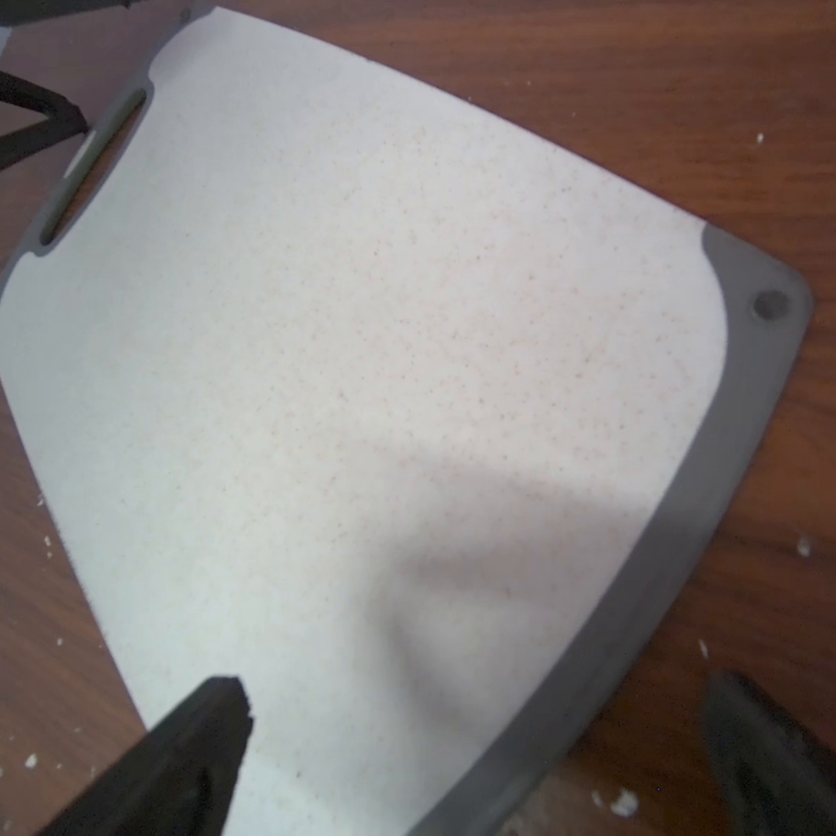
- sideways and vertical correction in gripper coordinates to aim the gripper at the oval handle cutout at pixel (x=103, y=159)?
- left by 21.0 cm / up by 9.3 cm
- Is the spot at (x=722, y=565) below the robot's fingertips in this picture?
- no
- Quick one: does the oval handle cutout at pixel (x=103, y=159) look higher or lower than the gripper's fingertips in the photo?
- higher
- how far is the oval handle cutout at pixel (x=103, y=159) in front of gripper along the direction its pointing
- 24.3 cm
